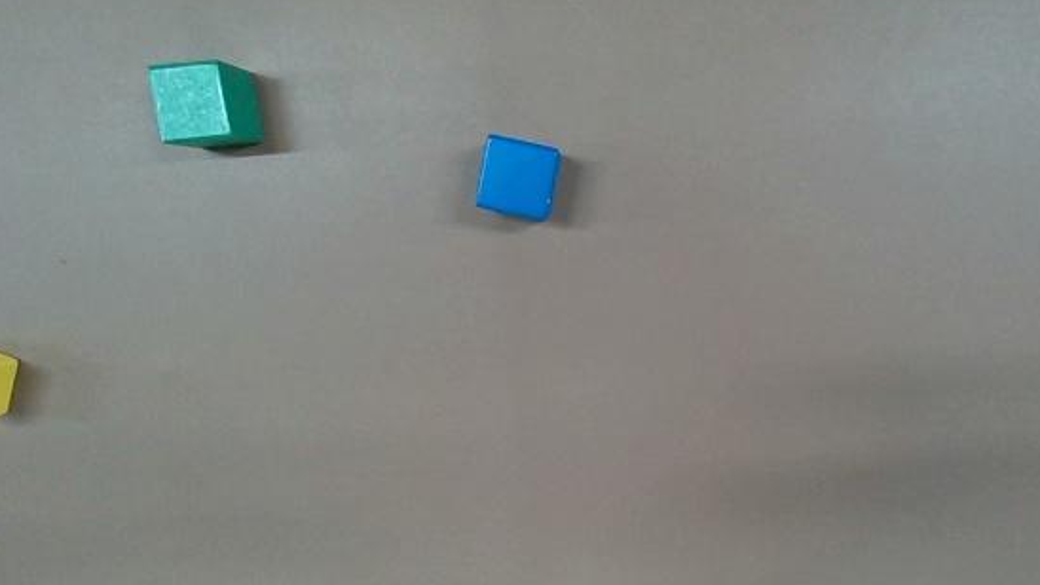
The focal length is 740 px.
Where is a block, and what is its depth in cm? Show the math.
Pixel: (207, 107)
Edge pixels: (203, 61), (210, 146)
Apparent size = √((210 - 203)² + (146 - 61)²) = 85 px
Actual size ≈ 5.4 cm
Distance from the camera = focal length × actual size / apparent size = 740 × 5.4 / 85 = 47.0 cm
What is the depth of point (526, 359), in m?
0.578
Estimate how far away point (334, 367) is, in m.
0.578
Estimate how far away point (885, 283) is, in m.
0.565
